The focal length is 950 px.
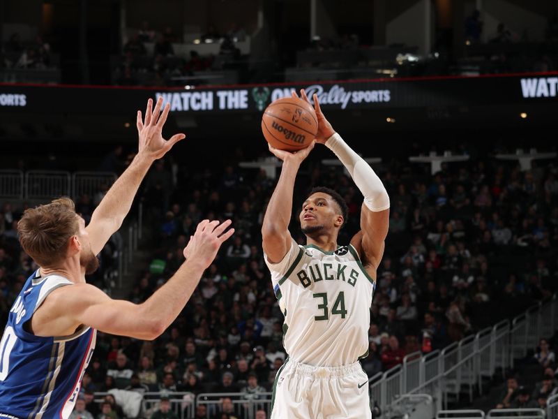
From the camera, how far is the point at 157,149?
569 cm

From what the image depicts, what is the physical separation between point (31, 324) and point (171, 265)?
1725 cm

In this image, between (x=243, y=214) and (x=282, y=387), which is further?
(x=243, y=214)

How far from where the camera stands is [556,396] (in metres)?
14.6

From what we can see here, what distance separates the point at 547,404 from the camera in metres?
14.4

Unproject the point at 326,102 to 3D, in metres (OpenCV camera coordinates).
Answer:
(1.14, -2.59, 23.06)

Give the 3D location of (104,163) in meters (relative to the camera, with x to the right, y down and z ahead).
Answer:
(-4.77, -1.27, 26.08)

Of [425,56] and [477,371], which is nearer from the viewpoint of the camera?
[477,371]

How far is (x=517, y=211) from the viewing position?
69.8ft

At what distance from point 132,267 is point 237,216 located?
3.01 metres

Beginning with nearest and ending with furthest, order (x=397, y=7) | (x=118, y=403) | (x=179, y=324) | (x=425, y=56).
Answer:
(x=118, y=403) < (x=179, y=324) < (x=425, y=56) < (x=397, y=7)

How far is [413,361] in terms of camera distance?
16.6 metres

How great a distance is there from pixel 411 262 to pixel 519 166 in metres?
6.10

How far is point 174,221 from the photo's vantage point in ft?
77.3

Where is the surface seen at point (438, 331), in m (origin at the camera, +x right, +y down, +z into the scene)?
(3.04, 2.32, 18.19)

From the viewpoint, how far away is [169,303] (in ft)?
13.2

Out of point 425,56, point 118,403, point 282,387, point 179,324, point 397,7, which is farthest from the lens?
point 397,7

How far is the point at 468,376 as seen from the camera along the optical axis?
59.4 ft

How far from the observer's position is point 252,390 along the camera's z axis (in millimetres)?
16391

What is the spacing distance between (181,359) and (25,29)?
1542cm

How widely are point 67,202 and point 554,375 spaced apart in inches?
511

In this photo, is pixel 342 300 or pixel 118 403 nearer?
pixel 342 300

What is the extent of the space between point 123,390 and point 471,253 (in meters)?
8.13
